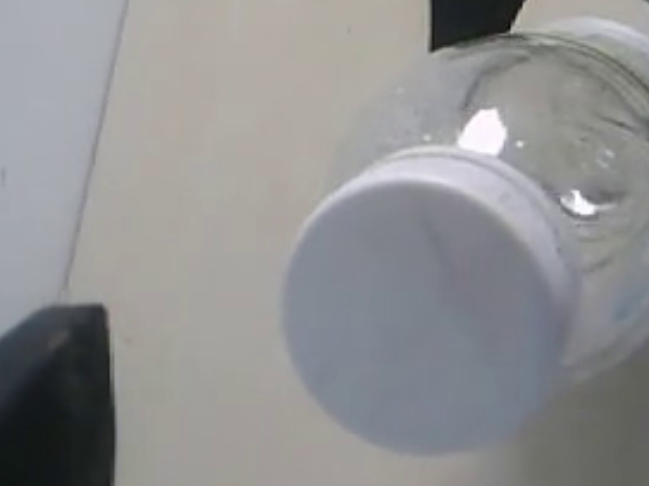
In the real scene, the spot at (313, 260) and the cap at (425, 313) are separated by 1.6 cm, point to point.
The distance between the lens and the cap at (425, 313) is 15.0 cm.
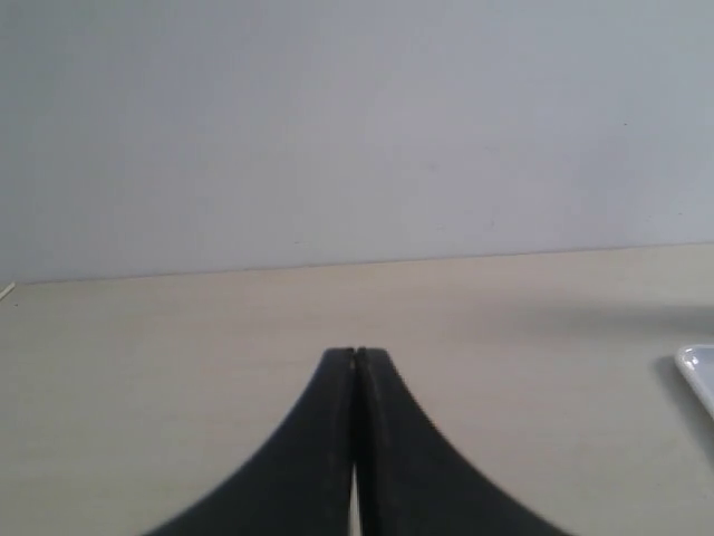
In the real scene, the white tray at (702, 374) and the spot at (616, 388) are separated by 8.0 cm, point to point.
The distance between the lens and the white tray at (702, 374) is 47.1 cm.
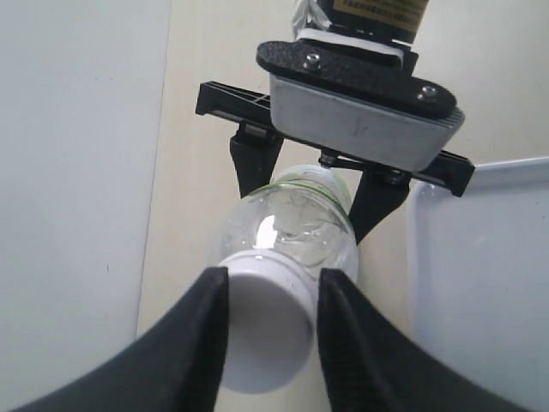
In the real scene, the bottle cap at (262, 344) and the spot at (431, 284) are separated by 23.1 cm, point to point.
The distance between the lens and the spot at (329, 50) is 15.9 cm.
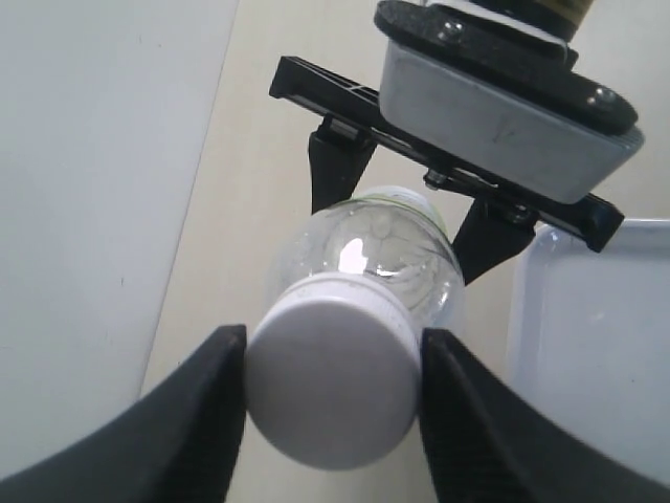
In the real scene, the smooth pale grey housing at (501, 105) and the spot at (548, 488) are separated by 8.4 cm, point to point.
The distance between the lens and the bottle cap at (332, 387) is 10.3 cm.
